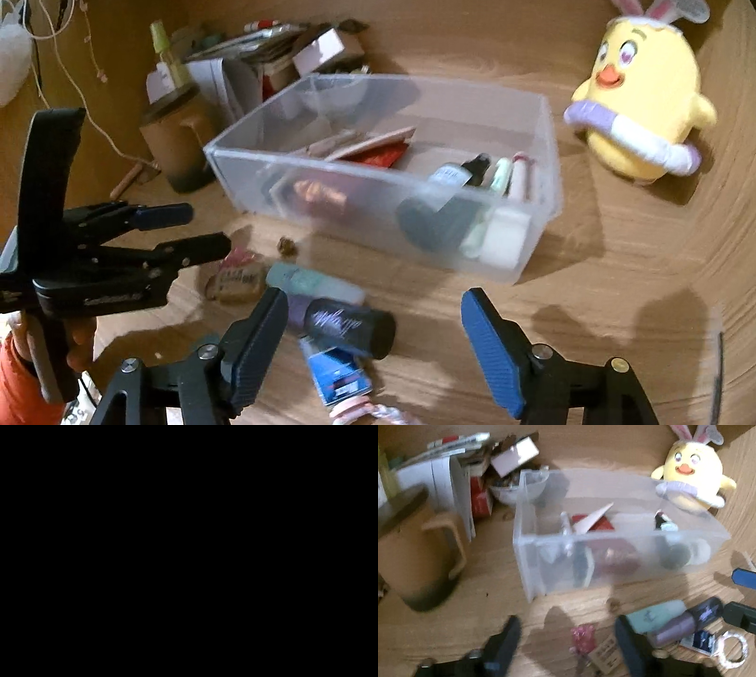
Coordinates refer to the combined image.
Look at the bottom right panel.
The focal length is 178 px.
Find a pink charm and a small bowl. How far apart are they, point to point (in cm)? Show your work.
Pink charm: pixel (583, 641), depth ≈ 15.0 cm
Small bowl: pixel (510, 493), depth ≈ 24.4 cm
Offset in the image plane ≈ 20.9 cm
Depth offset = 24.4 - 15.0 = 9.4 cm
Straight-line distance = sqrt(offset in the image plane^2 + depth offset^2) = sqrt(20.9^2 + 9.4^2) = 22.9 cm
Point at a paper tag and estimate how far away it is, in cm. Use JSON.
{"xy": [606, 655], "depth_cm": 13.1}
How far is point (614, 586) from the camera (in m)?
0.19
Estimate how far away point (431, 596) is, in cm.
14.4
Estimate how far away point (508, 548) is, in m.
0.23
